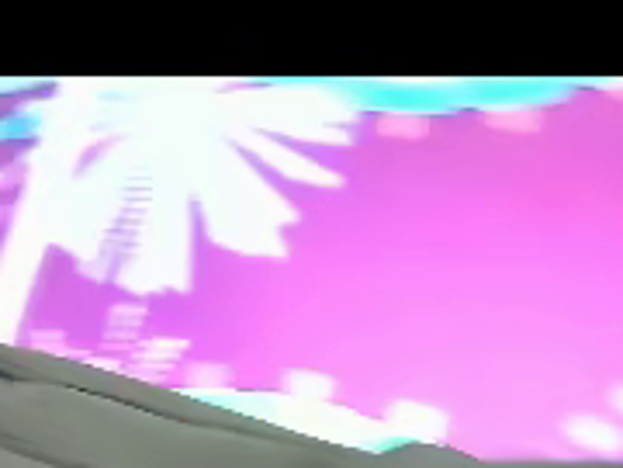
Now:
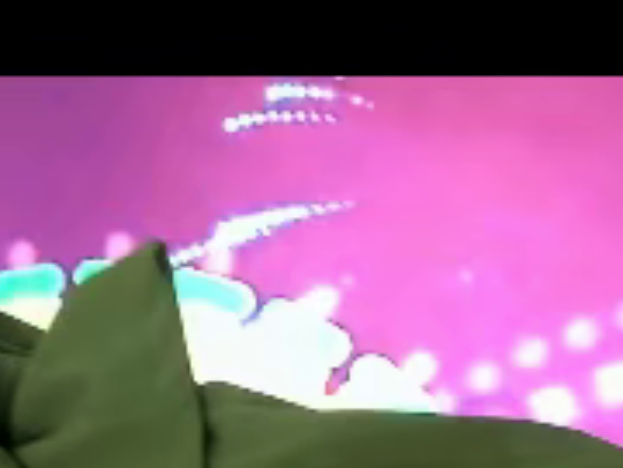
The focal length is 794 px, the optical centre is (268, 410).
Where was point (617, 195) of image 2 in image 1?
out of view
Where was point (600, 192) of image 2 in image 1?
out of view
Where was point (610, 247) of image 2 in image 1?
out of view
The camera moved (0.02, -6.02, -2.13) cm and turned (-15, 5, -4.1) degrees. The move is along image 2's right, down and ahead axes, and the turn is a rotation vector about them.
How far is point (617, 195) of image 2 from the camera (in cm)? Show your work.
Match in image 1: out of view, so can't triangulate
Depth by eye ≈ 39.6 cm
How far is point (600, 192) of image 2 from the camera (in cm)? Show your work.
Match in image 1: out of view, so can't triangulate
Depth by eye ≈ 39.8 cm
